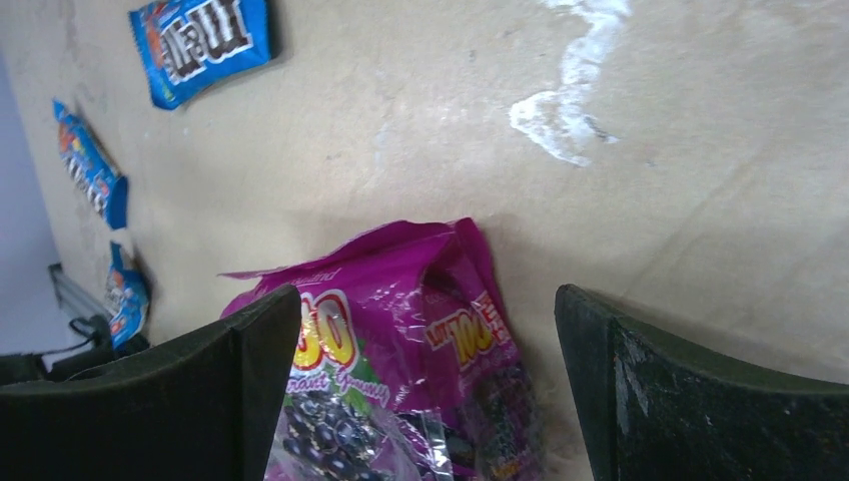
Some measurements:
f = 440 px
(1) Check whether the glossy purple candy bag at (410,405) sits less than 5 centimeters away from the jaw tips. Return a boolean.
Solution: true
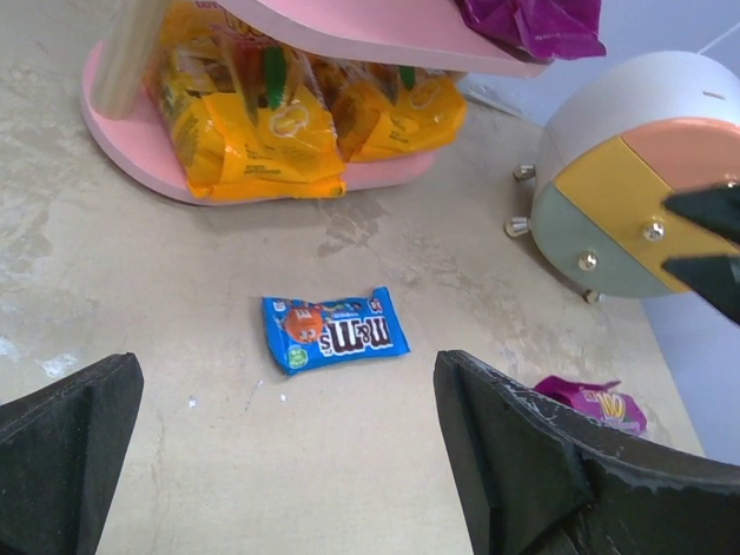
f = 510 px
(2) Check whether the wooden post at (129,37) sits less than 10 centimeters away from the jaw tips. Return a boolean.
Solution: false
